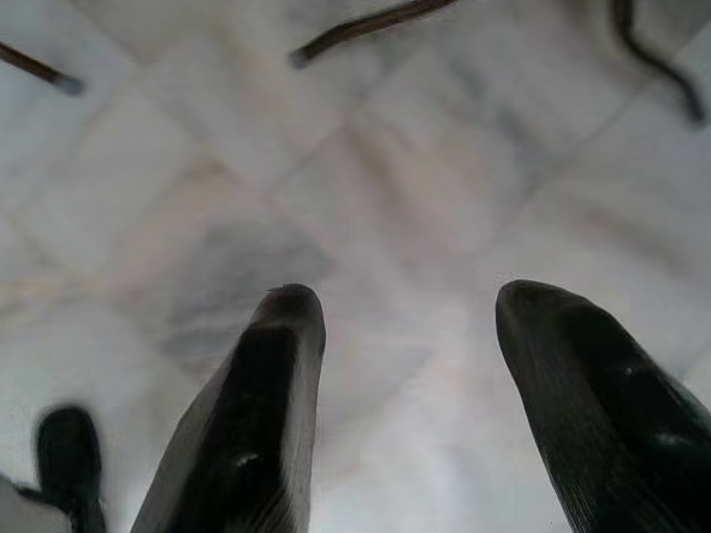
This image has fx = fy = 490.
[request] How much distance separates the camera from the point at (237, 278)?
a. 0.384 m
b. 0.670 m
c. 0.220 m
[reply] b. 0.670 m
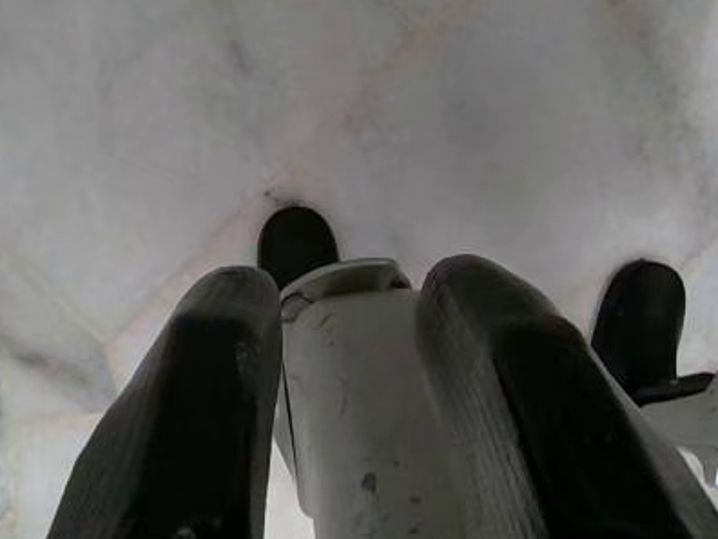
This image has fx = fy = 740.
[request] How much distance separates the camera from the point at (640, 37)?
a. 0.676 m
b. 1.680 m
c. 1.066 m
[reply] a. 0.676 m
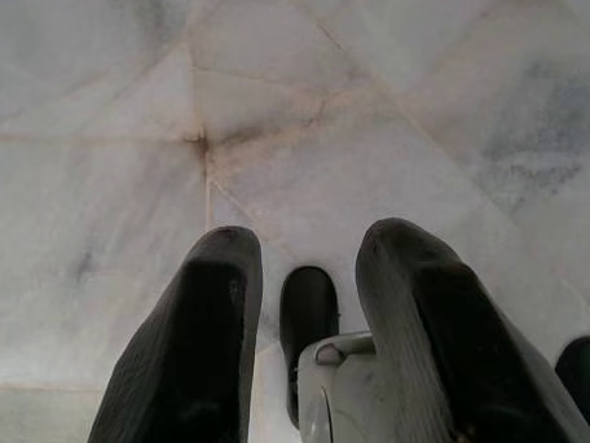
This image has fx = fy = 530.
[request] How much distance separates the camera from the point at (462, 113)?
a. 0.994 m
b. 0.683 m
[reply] b. 0.683 m
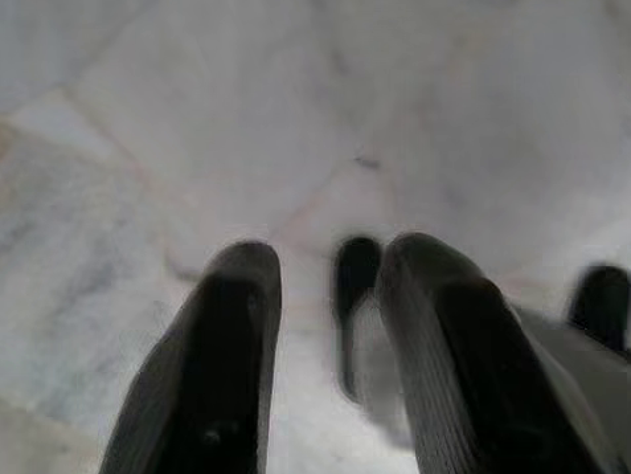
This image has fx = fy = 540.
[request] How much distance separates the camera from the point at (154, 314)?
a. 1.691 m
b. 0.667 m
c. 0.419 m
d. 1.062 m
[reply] b. 0.667 m
